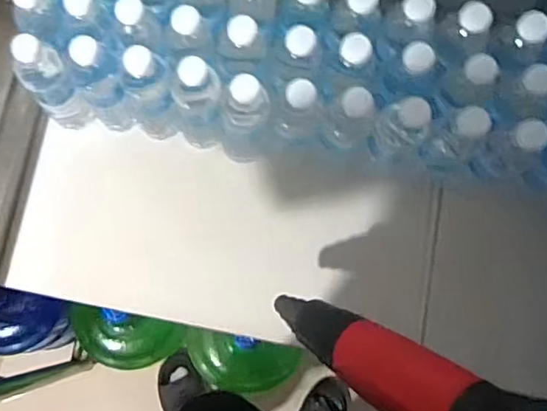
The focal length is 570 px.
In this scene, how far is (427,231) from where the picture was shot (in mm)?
796

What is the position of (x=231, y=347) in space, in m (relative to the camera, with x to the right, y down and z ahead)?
(-0.090, 0.290, 1.177)

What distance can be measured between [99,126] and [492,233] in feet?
2.033

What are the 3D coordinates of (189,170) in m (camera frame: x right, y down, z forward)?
(-0.120, -0.049, 0.798)

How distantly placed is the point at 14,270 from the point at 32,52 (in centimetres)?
29.9

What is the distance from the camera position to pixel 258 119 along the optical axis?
0.682 m

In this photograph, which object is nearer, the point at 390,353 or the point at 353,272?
the point at 390,353

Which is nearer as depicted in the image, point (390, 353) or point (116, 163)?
point (390, 353)

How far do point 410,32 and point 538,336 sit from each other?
1.620 ft

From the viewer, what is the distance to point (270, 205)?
0.781m

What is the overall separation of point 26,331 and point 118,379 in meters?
0.474

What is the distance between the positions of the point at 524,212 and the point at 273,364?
1.911 ft

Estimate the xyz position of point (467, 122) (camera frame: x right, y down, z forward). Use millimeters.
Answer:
(204, -88, 629)

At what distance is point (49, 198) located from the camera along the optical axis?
776 mm

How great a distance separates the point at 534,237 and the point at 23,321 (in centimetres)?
96.5

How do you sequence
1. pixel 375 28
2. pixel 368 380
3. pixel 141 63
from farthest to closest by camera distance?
pixel 375 28 → pixel 141 63 → pixel 368 380

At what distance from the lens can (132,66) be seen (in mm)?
619

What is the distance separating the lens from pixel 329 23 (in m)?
0.696

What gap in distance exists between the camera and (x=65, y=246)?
771mm

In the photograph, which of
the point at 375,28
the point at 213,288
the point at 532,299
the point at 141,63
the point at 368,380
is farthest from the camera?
the point at 532,299

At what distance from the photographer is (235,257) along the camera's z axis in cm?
77.7

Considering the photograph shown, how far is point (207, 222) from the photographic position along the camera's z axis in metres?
0.786

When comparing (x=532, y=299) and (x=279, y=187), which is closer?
(x=279, y=187)
